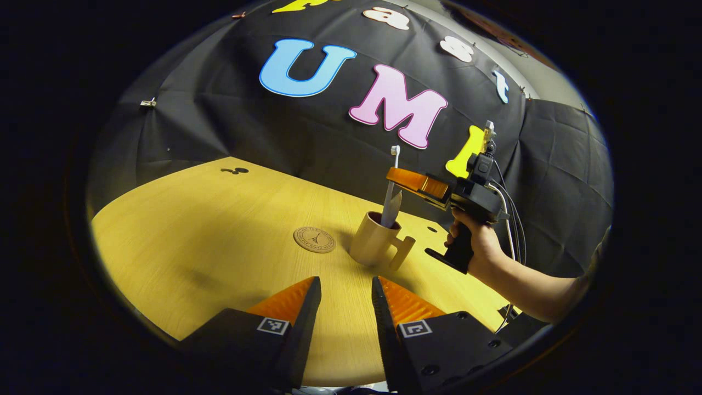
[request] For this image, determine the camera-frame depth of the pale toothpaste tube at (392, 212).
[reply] The camera is 12.8 in from the pale toothpaste tube at (392, 212).
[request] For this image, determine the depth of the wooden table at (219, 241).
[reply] The camera is 8.7 in from the wooden table at (219, 241).
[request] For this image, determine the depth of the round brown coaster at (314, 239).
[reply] The camera is 13.8 in from the round brown coaster at (314, 239).
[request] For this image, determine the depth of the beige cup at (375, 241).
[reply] The camera is 12.7 in from the beige cup at (375, 241).
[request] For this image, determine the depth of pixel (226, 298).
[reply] The camera is 5.5 in from pixel (226, 298).
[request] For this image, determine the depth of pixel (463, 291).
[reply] The camera is 12.7 in from pixel (463, 291).
